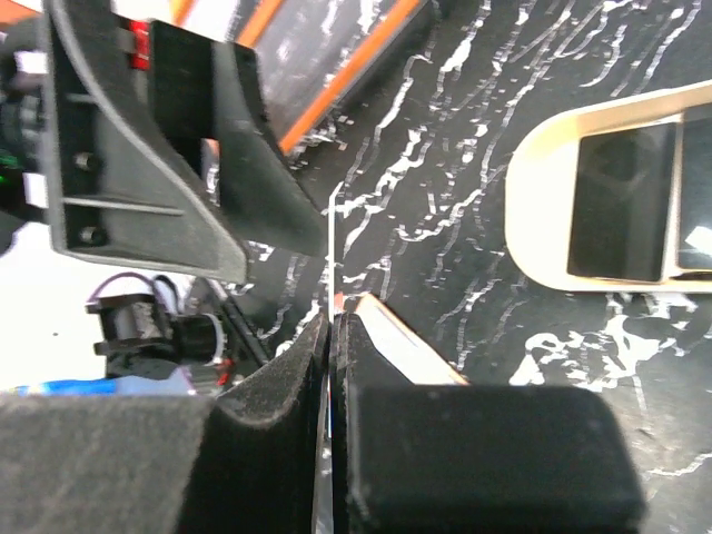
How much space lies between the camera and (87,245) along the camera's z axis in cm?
17.8

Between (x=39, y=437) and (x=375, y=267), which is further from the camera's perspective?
(x=375, y=267)

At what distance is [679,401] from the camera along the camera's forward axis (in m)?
0.239

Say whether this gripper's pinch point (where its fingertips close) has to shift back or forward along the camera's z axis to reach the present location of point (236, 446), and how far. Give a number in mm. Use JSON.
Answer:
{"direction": "back", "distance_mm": 107}

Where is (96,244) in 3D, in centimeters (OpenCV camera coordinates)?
(-10.8, -1.1, 18.0)

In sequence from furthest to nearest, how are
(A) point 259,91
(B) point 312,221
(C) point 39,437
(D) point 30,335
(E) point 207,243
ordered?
(D) point 30,335 > (A) point 259,91 > (B) point 312,221 > (E) point 207,243 > (C) point 39,437

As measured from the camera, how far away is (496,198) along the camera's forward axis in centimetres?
31.9

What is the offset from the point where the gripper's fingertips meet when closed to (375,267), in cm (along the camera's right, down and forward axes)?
(2.5, -2.0, 24.2)

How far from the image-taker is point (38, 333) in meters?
0.400

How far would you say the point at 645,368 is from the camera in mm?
250

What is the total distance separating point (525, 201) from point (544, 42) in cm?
12.4

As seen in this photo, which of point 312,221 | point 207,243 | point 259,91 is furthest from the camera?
point 259,91

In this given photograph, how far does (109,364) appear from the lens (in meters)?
0.426

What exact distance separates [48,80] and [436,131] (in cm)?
27.0

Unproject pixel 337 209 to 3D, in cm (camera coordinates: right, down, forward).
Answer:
(-1.9, -6.0, 42.8)

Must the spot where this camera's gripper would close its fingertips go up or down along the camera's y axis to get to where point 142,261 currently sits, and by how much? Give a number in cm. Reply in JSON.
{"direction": "up", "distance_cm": 2.0}

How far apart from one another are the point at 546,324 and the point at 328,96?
28.1 cm

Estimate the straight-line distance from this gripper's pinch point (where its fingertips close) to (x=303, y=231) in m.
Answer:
0.080

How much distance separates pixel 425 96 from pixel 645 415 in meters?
0.280

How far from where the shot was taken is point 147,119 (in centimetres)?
16.5

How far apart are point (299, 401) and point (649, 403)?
9.93 inches

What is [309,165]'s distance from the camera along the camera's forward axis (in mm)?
461

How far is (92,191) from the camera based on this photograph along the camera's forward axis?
0.578 feet

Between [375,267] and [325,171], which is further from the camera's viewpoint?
[325,171]

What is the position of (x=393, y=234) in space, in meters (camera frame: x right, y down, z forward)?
(0.032, -0.032, 0.380)

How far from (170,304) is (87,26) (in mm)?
479

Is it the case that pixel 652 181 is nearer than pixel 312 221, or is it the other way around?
pixel 312 221
